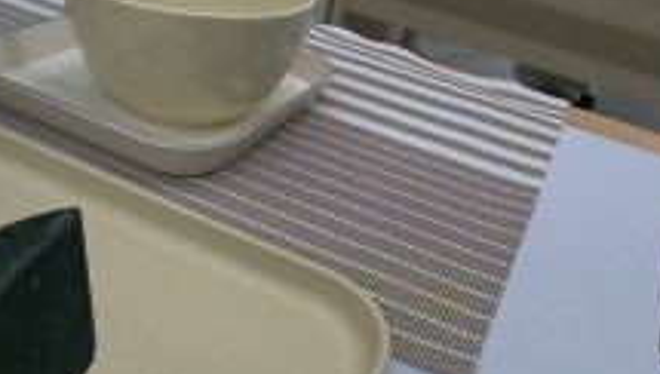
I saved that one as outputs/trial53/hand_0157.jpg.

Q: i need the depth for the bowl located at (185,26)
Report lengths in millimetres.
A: about 270 mm
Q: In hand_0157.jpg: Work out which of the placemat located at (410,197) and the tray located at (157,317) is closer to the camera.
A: the tray
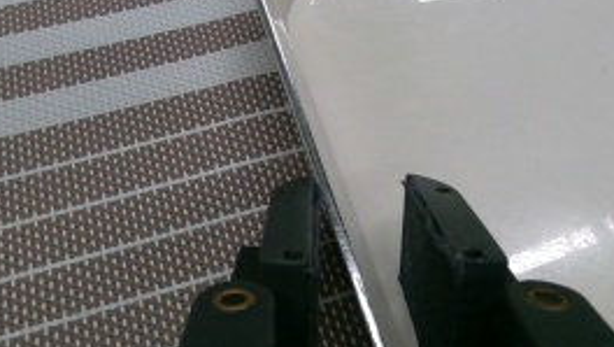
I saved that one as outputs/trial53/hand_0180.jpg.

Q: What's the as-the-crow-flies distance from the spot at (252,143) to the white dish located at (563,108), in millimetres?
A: about 83 mm
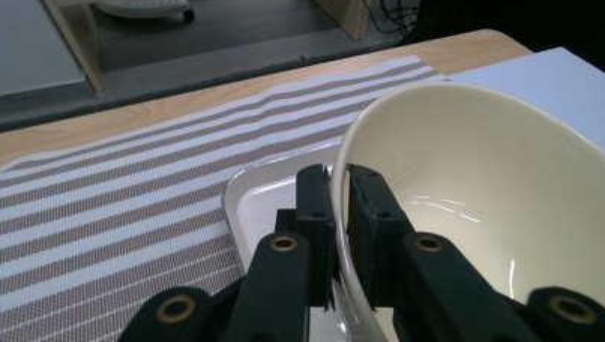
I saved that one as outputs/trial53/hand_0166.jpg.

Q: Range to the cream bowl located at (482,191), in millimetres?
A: about 148 mm
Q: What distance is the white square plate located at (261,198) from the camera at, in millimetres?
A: about 248 mm
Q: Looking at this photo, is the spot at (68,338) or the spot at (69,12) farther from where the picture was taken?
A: the spot at (69,12)
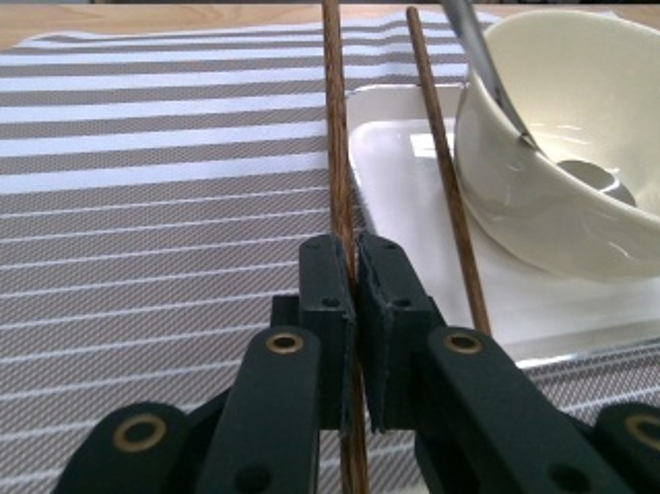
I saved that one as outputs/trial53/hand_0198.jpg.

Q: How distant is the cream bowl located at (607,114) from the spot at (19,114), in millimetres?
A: about 281 mm
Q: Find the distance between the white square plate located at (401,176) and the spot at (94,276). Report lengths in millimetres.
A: about 144 mm
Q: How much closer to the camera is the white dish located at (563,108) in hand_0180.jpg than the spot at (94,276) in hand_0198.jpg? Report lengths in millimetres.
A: 32 mm
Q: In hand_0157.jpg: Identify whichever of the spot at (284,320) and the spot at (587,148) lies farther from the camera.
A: the spot at (587,148)
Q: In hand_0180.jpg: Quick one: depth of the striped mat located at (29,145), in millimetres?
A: about 126 mm
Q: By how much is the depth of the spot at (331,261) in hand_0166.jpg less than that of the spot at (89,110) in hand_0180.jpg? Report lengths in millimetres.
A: 56 mm
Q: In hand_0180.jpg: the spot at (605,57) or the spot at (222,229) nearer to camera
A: the spot at (222,229)
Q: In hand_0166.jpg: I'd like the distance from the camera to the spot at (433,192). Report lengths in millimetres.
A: about 163 mm
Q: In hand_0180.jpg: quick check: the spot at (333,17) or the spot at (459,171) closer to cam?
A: the spot at (459,171)
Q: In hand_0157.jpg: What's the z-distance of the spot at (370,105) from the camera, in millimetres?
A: about 389 mm
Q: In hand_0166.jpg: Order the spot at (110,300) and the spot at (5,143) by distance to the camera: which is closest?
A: the spot at (110,300)
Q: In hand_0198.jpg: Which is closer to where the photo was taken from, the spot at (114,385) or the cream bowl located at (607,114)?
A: the spot at (114,385)
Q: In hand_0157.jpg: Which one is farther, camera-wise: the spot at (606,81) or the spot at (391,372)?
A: the spot at (606,81)
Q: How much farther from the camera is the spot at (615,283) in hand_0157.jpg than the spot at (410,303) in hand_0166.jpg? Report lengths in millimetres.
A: 212 mm
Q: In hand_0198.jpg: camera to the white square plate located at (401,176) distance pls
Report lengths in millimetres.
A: about 221 mm
